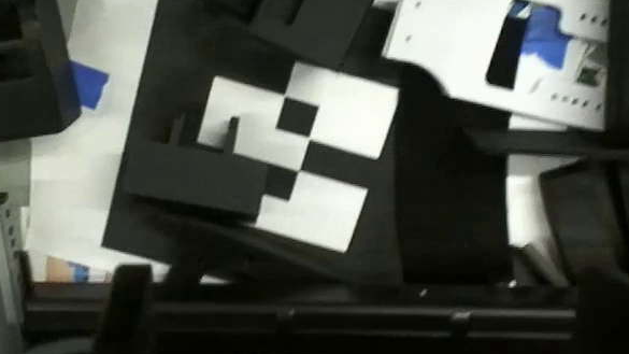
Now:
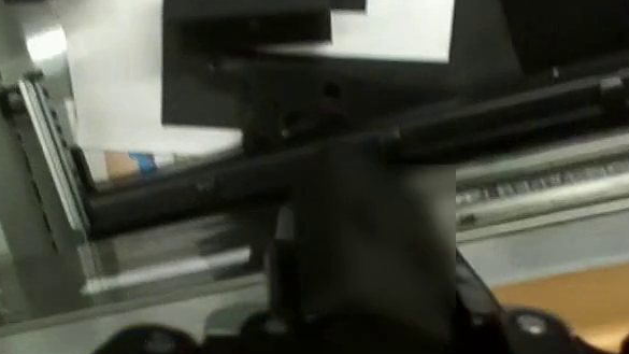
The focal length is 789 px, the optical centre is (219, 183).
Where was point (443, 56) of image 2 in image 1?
[342, 248]
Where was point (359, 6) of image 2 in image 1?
[285, 196]
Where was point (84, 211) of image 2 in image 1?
[21, 309]
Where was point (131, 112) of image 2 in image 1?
[77, 231]
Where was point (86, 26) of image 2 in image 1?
[52, 155]
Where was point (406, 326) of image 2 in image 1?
moved
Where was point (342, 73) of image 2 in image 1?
[260, 245]
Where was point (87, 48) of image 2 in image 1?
[49, 174]
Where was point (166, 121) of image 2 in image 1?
[105, 244]
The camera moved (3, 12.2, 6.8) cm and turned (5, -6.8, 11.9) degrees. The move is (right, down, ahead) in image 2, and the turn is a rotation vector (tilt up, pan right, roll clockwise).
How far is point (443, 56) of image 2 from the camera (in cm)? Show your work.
Match in image 1: (342, 248)
Lens distortion: small
Without the rotation = (342, 248) rotated by (-5, 6.8, -11.9) degrees = (460, 282)
Disparity in y = 282 - 56 = 226 px
Pixels from centre = 282 - 183 = 99 px
Depth = (focal length * move down - pixels from centre * move ahead) / disparity = (789 * 12.2 - 99 * 6.8) / 226 = (9625.8 - 673.2) / 226 = 8952.6 / 226 = 39.6 cm
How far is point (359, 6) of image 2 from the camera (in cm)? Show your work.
Match in image 1: (285, 196)
Lens distortion: small
Without the rotation = (285, 196) rotated by (-5, 6.8, -11.9) degrees = (389, 241)
Disparity in y = 241 - 6 = 235 px
Pixels from centre = 241 - 183 = 58 px
Depth = (focal length * move down - pixels from centre * move ahead) / disparity = (789 * 12.2 - 58 * 6.8) / 235 = (9625.8 - 394.4) / 235 = 9231.4 / 235 = 39.3 cm
